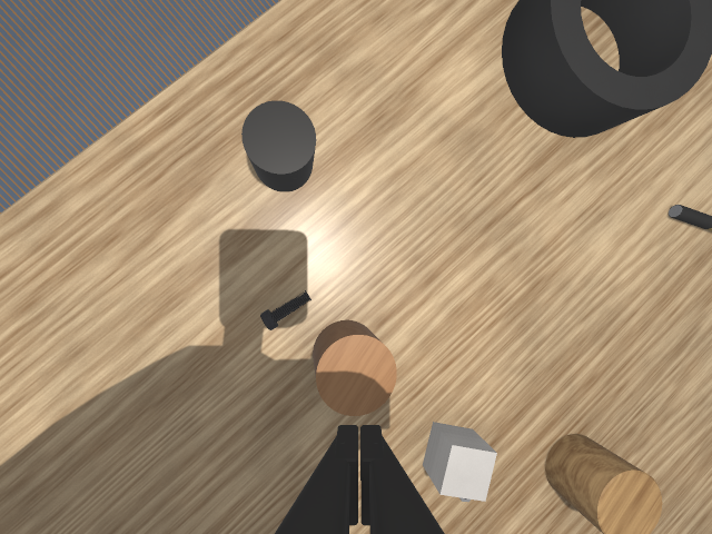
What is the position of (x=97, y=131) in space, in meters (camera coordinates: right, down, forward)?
(-0.783, -0.409, 1.050)

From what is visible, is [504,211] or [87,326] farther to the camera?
[504,211]

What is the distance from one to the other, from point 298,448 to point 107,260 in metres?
0.165

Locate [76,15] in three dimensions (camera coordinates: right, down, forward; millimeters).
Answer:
(-834, -751, 1034)

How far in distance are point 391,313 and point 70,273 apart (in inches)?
7.66

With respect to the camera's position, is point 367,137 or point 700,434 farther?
point 700,434

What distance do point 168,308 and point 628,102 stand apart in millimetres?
301

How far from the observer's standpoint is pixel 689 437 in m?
0.275

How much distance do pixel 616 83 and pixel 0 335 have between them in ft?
1.259

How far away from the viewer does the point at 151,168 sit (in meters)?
0.208

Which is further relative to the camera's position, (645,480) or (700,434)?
(700,434)

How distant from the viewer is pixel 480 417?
0.246 metres

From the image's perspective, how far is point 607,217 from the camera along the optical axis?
0.850 feet

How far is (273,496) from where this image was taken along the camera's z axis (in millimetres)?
224

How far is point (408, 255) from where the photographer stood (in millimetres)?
235

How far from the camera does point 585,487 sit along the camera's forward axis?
220 mm

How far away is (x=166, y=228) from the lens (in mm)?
210
